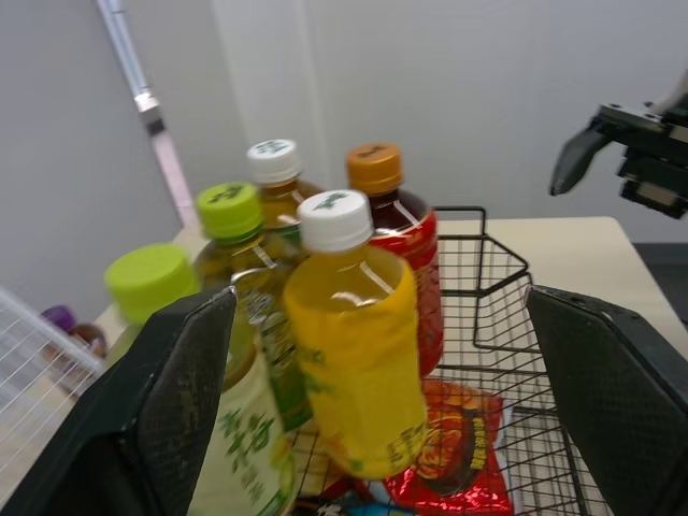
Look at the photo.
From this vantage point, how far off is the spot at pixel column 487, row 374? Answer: 430 millimetres
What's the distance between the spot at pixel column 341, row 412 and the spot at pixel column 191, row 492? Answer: 144 millimetres
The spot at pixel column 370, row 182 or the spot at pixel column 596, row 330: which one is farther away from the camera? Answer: the spot at pixel column 370, row 182
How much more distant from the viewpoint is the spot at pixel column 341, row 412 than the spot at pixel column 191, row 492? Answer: 138 millimetres
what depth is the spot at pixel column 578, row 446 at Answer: 80 millimetres
